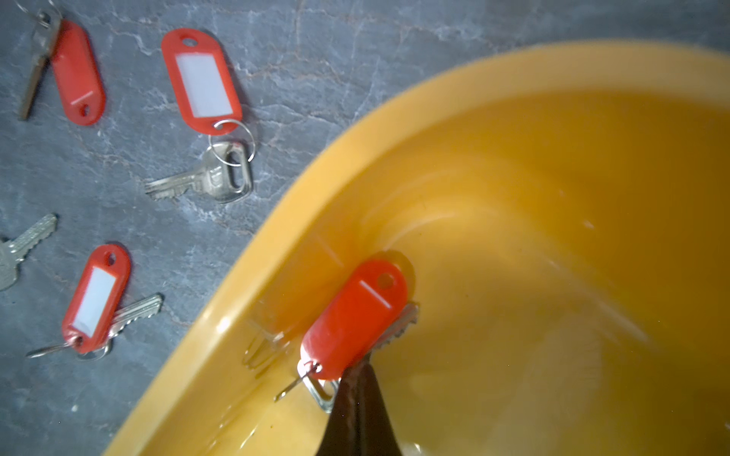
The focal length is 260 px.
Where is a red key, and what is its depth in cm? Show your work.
Position in the image: (87, 320)
Endpoints: (76, 350), (119, 246)
Span in pixels = √((119 - 76)² + (350 - 246)²) = 113 px
True span ≈ 5.0 cm
Depth = focal length · true span / span in pixels = 260 · 5.0 / 113 = 11.5 cm
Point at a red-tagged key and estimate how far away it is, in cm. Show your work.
Position in the image: (199, 73)
Endpoints: (183, 28), (219, 135)
Span in pixels = √((219 - 183)² + (135 - 28)²) = 113 px
True span ≈ 4.9 cm
Depth = focal length · true span / span in pixels = 260 · 4.9 / 113 = 11.3 cm
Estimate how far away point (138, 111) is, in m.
0.121
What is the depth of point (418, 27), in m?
0.101
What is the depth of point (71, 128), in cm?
12.7
